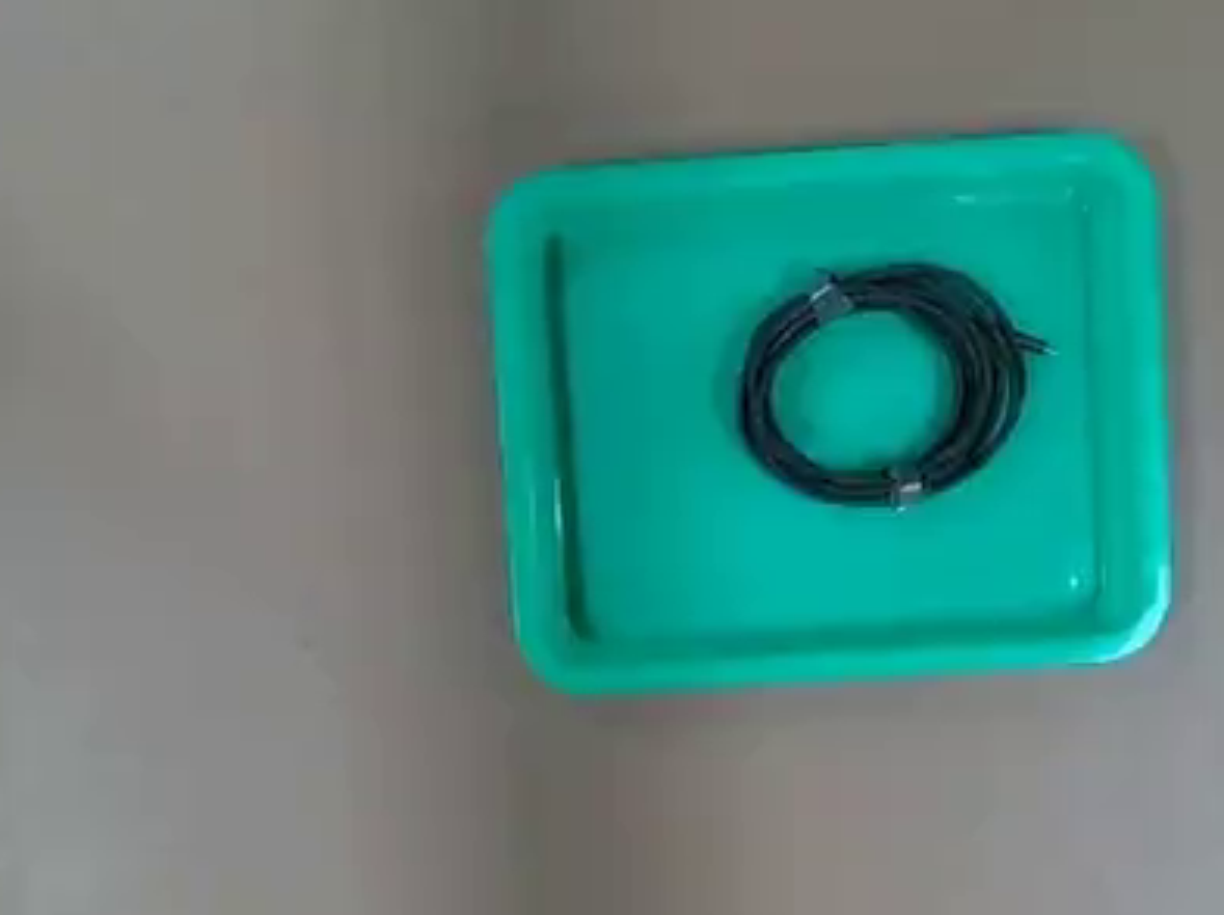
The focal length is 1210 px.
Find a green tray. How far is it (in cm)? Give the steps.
Pixel: (593, 605)
Edge pixels: (499, 436), (1167, 391)
Apparent size = sqrt((1167 - 499)^2 + (436 - 391)^2) = 670 px
Real size: about 33.9 cm
Depth = focal length * real size / apparent size = 1210 * 33.9 / 670 = 61.2 cm
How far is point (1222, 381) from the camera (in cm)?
62.2
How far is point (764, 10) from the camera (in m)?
0.616
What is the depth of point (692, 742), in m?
0.646
